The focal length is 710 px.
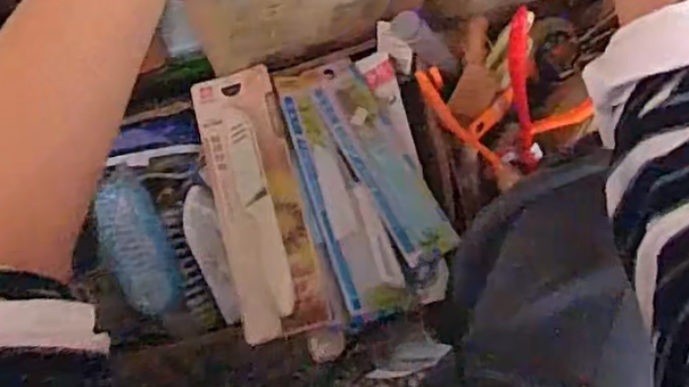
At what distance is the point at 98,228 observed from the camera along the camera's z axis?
685mm

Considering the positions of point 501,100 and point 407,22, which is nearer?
point 407,22

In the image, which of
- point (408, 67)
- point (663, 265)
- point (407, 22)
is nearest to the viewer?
point (663, 265)

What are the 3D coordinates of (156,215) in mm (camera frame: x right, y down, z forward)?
(-190, 22, 714)

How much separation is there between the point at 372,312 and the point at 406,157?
161 mm

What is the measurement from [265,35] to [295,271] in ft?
0.724

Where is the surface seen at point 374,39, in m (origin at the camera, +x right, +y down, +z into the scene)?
(0.031, -0.157, 0.721)

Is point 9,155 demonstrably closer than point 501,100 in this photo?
Yes

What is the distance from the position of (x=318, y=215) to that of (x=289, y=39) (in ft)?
0.561

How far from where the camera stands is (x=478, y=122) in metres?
0.745

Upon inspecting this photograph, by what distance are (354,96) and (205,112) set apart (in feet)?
0.492

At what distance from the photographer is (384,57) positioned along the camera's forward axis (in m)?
0.734

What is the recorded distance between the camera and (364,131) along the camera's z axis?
0.711 m

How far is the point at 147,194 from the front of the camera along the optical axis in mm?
712

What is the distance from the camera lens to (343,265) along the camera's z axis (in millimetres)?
649

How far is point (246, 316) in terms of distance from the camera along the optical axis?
2.073 ft

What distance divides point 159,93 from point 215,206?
13.5cm

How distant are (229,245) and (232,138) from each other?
10.3 cm

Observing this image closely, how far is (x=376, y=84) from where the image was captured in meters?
0.725

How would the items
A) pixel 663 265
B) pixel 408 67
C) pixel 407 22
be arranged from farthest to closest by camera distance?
pixel 408 67, pixel 407 22, pixel 663 265

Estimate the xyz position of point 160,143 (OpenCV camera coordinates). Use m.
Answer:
(-0.185, -0.050, 0.715)

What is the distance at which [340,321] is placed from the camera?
2.075 ft

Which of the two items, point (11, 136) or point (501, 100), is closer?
point (11, 136)
